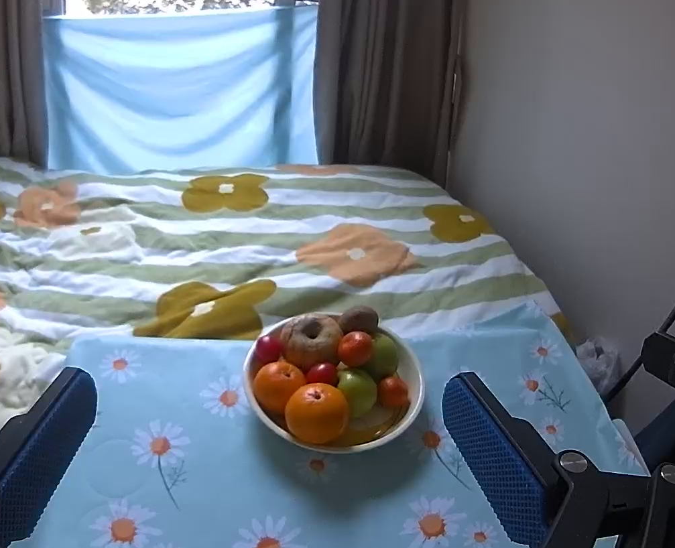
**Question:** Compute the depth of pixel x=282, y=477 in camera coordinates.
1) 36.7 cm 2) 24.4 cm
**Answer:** 1)

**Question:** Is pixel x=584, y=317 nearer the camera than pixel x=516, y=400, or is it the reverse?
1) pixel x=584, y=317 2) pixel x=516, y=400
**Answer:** 2)

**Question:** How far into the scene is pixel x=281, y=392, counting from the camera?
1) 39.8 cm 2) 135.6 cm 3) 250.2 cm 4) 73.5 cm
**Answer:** 1)

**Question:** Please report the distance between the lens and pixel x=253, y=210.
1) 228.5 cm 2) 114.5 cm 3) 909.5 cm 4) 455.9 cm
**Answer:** 2)

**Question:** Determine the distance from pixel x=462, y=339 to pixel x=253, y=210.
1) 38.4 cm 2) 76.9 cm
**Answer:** 2)

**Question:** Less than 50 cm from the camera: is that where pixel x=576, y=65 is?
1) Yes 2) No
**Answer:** 2)

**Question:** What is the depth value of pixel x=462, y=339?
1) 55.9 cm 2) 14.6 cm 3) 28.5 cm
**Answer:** 1)

